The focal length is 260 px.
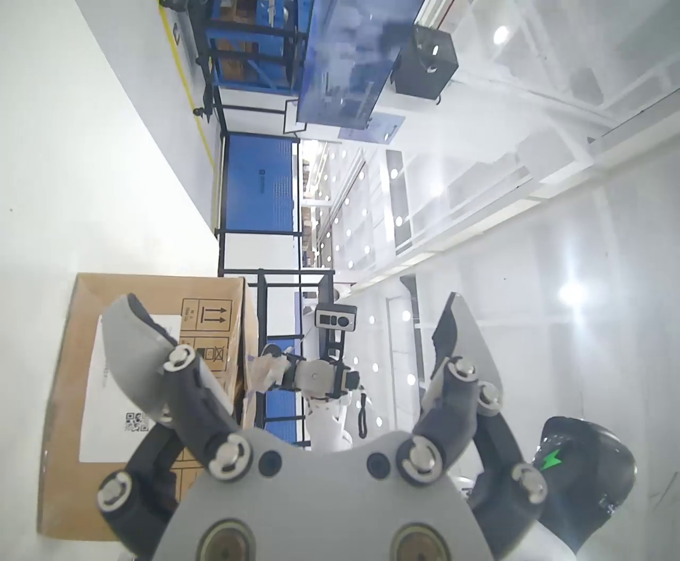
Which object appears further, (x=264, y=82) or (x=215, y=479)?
(x=264, y=82)

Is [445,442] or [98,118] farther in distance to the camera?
[98,118]

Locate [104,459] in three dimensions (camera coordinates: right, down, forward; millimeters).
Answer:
(-181, 143, 192)

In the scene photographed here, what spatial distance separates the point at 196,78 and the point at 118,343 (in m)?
3.10

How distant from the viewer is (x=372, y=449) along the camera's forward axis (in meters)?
0.06

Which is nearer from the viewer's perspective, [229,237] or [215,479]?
[215,479]

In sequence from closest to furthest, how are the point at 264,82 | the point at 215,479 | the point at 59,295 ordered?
the point at 215,479, the point at 59,295, the point at 264,82

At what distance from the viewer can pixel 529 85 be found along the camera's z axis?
3.29 m

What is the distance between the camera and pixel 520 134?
361.5cm

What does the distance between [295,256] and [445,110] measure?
2.80 metres

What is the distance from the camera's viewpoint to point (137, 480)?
66 mm

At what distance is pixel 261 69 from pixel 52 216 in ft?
10.26

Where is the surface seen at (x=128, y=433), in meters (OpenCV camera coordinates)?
(-0.164, 0.124, 0.202)

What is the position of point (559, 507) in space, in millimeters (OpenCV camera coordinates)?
(458, 434, 438)

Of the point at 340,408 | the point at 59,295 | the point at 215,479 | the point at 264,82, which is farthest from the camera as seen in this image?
the point at 264,82

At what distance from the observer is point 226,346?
242 mm

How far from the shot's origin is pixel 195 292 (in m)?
0.25

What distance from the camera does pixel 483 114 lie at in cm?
341.8

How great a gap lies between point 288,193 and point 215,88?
1391 millimetres

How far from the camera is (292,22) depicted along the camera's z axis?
7.664 feet

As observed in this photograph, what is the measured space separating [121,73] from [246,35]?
1548 mm

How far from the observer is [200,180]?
266.0 centimetres

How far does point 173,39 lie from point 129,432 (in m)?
2.57
